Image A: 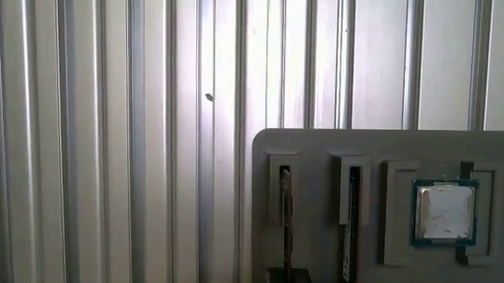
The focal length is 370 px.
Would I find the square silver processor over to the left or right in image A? right
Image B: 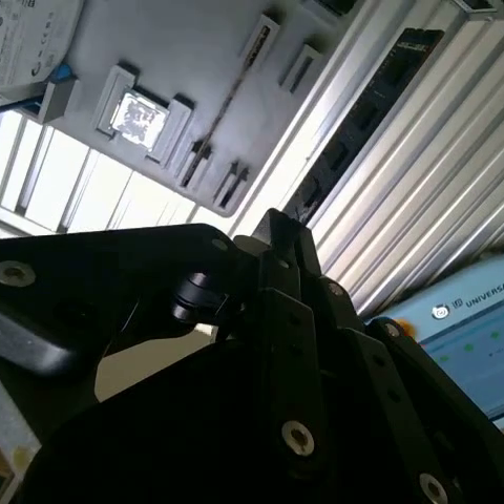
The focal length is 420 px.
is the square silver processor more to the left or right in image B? left
